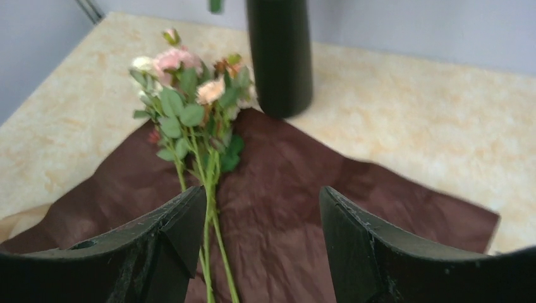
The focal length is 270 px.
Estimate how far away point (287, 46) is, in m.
0.361
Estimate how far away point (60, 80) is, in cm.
60.5
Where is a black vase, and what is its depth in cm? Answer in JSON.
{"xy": [278, 17], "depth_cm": 32.6}
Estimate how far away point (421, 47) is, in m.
0.489
